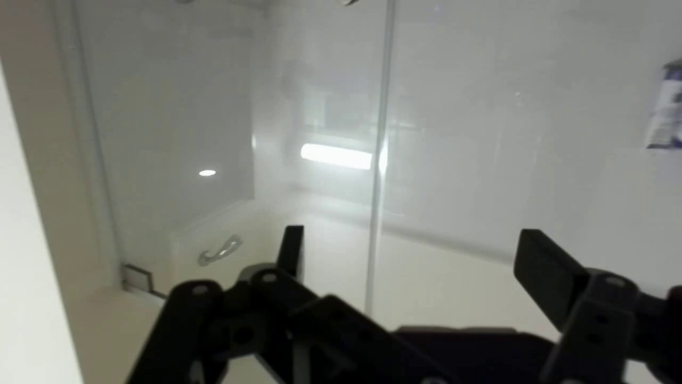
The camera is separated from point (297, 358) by 9.8 cm.
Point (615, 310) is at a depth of 9.5 cm.
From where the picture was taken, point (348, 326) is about 8.8 cm away.
